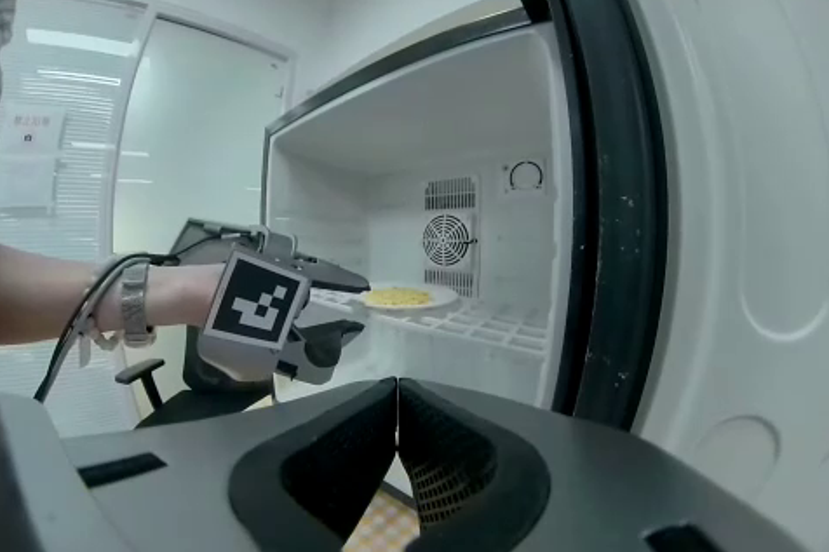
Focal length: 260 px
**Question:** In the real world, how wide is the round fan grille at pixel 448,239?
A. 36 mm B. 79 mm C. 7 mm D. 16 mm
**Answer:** B.

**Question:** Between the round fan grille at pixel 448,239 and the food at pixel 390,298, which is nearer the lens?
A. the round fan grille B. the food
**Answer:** B.

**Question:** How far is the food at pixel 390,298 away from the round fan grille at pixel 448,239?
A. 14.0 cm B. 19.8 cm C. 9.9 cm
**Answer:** A.

